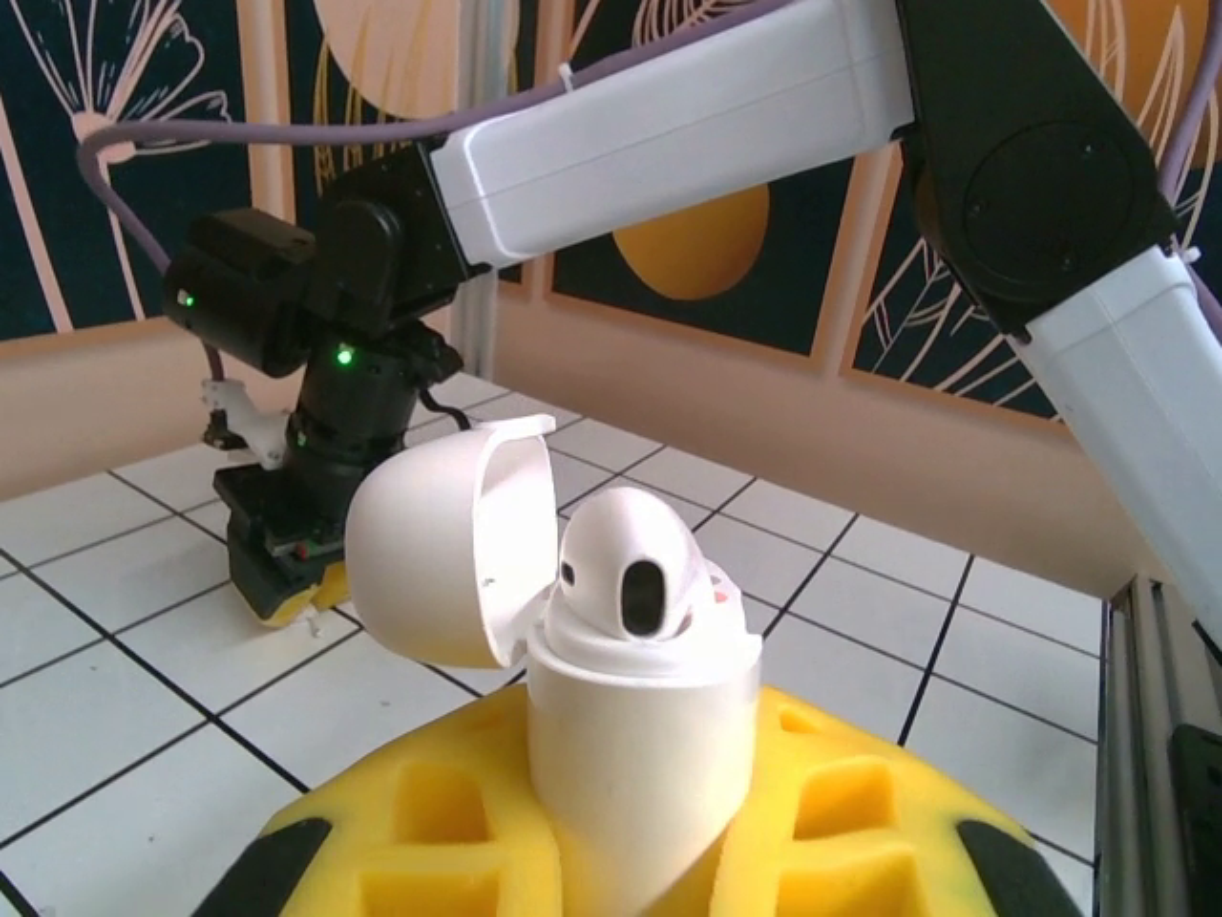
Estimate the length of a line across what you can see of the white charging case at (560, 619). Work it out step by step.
Real span ≈ 4.8 cm
Edge pixels: (422, 447), (726, 825)
Apparent span = √((726 - 422)² + (825 - 447)²) = 485 px
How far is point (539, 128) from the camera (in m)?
0.29
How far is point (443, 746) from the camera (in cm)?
7.2
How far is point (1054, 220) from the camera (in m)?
0.24
